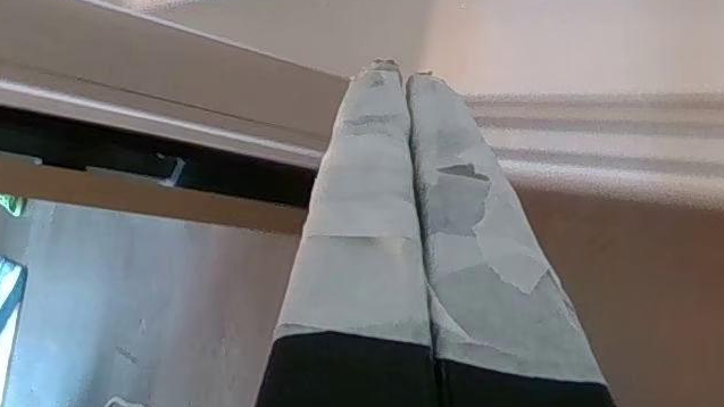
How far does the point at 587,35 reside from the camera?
0.87 meters

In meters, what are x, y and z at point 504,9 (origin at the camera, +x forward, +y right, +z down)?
(0.968, 0.192, -0.262)

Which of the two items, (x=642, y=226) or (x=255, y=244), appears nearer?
(x=642, y=226)

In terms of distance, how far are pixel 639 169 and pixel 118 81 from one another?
595 mm

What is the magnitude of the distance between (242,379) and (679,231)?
0.92m

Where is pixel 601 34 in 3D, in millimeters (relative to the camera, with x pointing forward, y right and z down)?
(853, 283, -200)

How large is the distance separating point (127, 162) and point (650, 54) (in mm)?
694

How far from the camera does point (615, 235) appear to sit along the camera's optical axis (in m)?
0.90

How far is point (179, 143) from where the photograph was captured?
106.6 centimetres

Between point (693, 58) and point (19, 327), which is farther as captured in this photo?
point (19, 327)

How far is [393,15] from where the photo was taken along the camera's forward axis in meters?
1.03

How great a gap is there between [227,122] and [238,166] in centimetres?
25.0

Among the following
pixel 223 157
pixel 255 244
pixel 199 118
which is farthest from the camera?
pixel 255 244

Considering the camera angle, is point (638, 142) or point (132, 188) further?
point (132, 188)

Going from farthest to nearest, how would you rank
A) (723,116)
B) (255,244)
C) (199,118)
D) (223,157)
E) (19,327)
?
(19,327), (255,244), (223,157), (199,118), (723,116)

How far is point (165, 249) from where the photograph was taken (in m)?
1.83

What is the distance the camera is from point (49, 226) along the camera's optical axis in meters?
2.59

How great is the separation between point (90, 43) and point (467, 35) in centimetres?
50.7

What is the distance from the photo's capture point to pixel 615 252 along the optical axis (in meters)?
0.90

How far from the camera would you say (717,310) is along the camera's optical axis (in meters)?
0.80

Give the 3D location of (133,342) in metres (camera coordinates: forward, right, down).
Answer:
(1.883, -0.582, 0.350)

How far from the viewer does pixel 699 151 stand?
0.76 metres

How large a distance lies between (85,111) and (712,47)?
2.294ft
